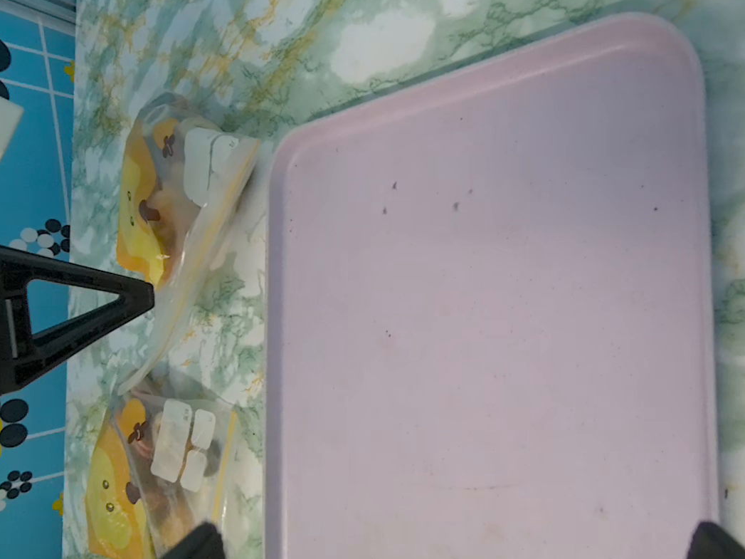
Operator: which way must the ziploc bag @ <186, 164> travel sideways to end up centred in the photo? Answer in JSON.
Robot: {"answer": "right"}
Operator: Does moving the lilac tray @ <489, 463> to where the ziploc bag @ <186, 164> is mean moving it farther from the camera or closer to the camera? Answer in JSON.
Robot: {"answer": "farther"}
Operator: relative to the ziploc bag @ <186, 164>, is the lilac tray @ <489, 463> down or up in the photo
Answer in JSON.
Robot: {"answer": "down"}
Operator: In this image, should the gripper shift left or right to narrow the gap between itself and the lilac tray @ <489, 463>? Answer in JSON.
Robot: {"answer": "right"}
